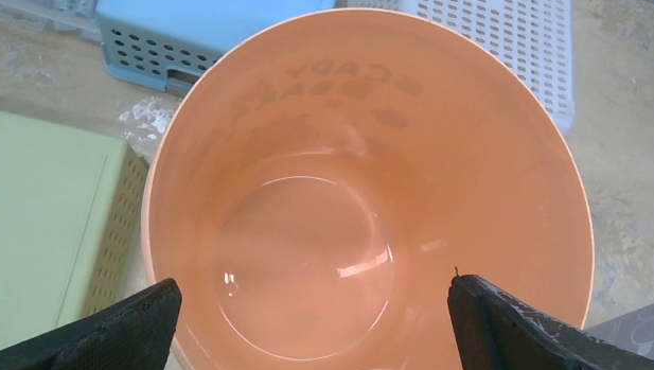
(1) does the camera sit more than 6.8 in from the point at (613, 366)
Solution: No
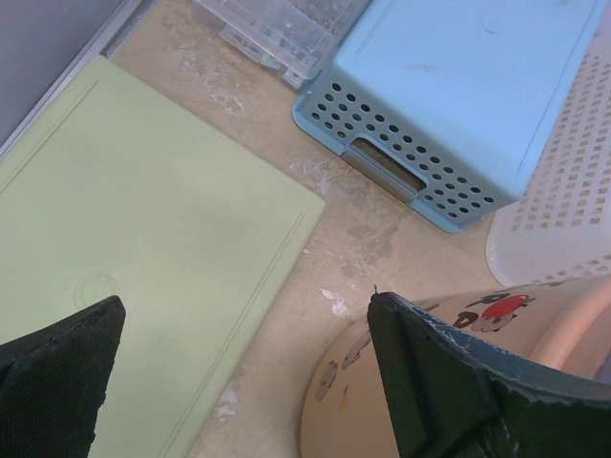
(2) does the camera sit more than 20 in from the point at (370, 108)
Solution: No
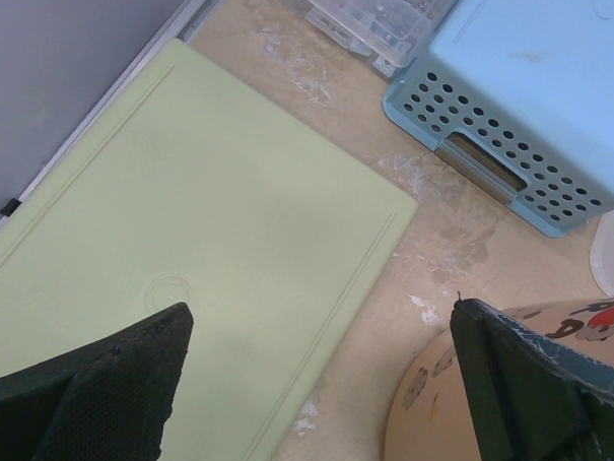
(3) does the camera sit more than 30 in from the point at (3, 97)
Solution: No
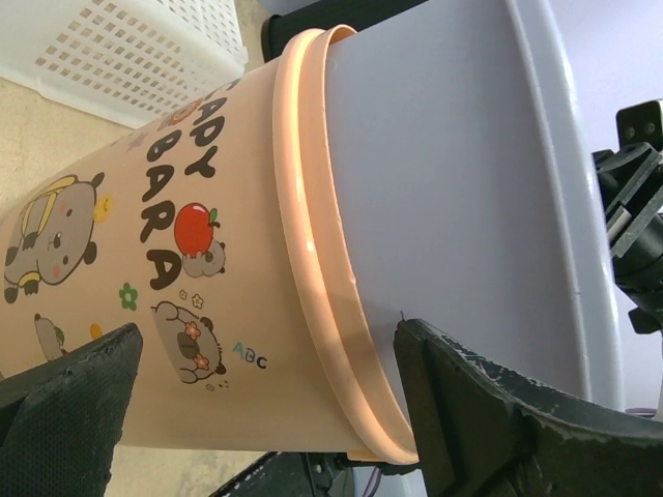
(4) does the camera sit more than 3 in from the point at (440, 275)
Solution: Yes
